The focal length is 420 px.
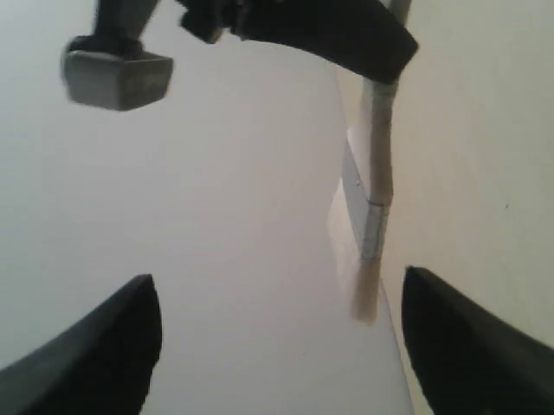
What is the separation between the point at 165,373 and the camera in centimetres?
43.5

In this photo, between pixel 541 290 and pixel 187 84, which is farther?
pixel 187 84

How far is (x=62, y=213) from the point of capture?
0.470 m

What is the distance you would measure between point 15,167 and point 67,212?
7.6 centimetres

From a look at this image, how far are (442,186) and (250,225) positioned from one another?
0.768ft

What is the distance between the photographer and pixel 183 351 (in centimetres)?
45.0

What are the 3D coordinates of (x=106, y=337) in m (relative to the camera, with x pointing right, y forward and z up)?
(-0.034, 0.086, -0.030)

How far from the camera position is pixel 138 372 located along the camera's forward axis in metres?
0.101

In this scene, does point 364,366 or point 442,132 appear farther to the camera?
point 364,366

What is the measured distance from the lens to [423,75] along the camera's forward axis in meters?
0.498

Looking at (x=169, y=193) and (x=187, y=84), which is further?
(x=187, y=84)

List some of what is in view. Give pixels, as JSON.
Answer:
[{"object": "brush", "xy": [373, 207]}]

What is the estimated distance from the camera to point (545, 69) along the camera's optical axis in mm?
345

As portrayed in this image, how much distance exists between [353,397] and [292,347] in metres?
0.090

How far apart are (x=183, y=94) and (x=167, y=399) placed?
388mm

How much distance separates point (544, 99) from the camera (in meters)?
0.345

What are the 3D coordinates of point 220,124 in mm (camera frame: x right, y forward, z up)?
(-78, 603, 90)

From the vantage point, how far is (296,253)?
55.1 centimetres
